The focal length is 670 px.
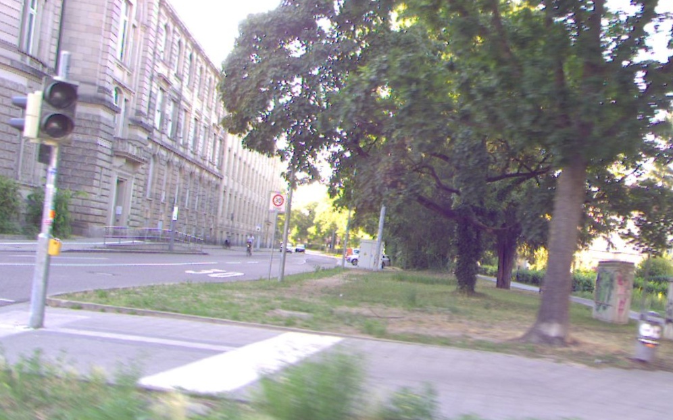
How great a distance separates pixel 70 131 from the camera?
364 inches

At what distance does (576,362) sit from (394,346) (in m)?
2.79

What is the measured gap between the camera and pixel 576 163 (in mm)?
10614

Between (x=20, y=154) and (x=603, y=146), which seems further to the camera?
(x=20, y=154)

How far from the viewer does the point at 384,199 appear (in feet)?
57.8

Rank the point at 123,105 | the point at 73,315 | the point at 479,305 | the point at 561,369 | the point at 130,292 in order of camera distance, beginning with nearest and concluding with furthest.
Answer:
the point at 561,369, the point at 73,315, the point at 130,292, the point at 479,305, the point at 123,105

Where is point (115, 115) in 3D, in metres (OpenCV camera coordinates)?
(-11.30, -4.63, 38.51)

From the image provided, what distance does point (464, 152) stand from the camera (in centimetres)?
1635

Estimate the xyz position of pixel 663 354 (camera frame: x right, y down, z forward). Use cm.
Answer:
(588, 249, 1108)

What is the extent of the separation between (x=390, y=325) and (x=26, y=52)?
87.7 ft

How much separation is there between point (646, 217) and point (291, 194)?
40.0 ft

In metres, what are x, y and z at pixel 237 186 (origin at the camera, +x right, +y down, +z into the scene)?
(-11.06, -2.38, 81.73)

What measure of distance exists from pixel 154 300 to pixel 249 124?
31.6 feet

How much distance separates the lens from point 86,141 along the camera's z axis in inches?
1437

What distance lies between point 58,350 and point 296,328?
3878 millimetres

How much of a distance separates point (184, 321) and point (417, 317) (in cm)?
501

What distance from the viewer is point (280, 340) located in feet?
32.7

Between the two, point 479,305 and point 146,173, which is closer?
point 479,305

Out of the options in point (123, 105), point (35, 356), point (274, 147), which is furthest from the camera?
point (123, 105)

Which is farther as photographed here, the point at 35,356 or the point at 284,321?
the point at 284,321

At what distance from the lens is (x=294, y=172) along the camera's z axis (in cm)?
2363

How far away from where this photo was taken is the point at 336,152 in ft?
76.8

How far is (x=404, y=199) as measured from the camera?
1700cm
